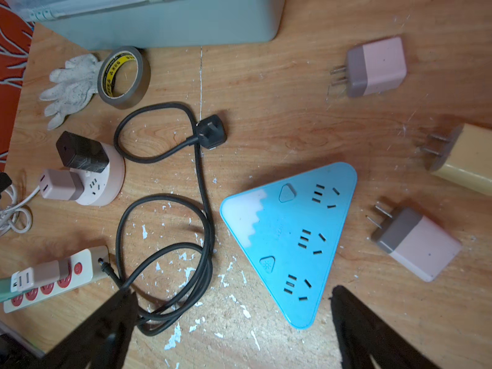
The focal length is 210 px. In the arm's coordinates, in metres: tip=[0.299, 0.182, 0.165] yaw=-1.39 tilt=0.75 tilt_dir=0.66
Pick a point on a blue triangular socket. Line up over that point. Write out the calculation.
Blue triangular socket: at (291, 236)
Going straight down, the gripper lands at: (279, 259)
Gap right in the image: about 0.013 m
Gap up in the image: about 0.020 m
Image right, in the arm's axes = (cos(yaw), sin(yaw)) = (cos(-1.39), sin(-1.39)) = (0.180, -0.984)
Image up, in the arm's axes = (-sin(yaw), cos(yaw)) = (0.984, 0.180)
Move = gap right * image right + gap up * image up = 0.013 * (0.180, -0.984) + 0.020 * (0.984, 0.180) = (0.022, -0.009) m
New position = tip + move = (0.299, 0.182) + (0.022, -0.009) = (0.321, 0.173) m
Length of the move = sqrt(0.022^2 + (-0.009)^2) = 0.024 m
Lined up to begin with (within 0.02 m)? 0.024 >= 0.02, so no
